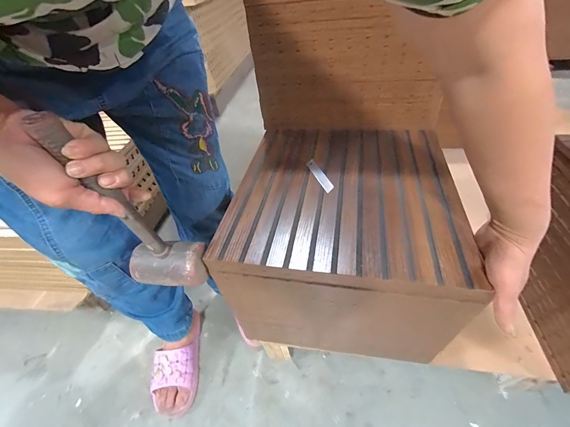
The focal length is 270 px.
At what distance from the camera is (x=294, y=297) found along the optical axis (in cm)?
44.4

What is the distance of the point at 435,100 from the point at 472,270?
1.122 feet

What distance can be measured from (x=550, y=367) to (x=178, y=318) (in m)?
0.754

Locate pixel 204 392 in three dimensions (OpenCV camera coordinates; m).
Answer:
(-0.186, 0.418, 0.634)

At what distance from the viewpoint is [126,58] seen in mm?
345

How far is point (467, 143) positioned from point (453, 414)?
0.605 meters

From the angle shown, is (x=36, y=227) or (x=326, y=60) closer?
(x=36, y=227)

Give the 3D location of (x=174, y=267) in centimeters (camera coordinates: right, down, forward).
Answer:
(-15.7, 7.6, 38.3)

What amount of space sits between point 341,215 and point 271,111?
0.304m

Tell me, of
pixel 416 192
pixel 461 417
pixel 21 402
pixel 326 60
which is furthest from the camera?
pixel 21 402

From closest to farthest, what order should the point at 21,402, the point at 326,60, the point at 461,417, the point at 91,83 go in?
the point at 91,83, the point at 326,60, the point at 461,417, the point at 21,402

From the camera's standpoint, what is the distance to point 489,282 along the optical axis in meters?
0.306

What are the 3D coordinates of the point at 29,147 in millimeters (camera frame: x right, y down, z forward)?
(-215, -56, 228)

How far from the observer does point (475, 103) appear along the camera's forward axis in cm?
21.8

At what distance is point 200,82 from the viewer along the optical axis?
435 millimetres

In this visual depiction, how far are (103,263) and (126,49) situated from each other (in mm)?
322

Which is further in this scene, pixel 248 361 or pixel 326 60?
pixel 248 361

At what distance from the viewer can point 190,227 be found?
55.5 cm

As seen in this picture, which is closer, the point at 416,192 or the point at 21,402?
the point at 416,192

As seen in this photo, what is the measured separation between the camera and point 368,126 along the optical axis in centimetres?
57.0

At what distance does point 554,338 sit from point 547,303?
62mm

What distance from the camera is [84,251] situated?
1.365 feet

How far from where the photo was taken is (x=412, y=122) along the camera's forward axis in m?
0.543
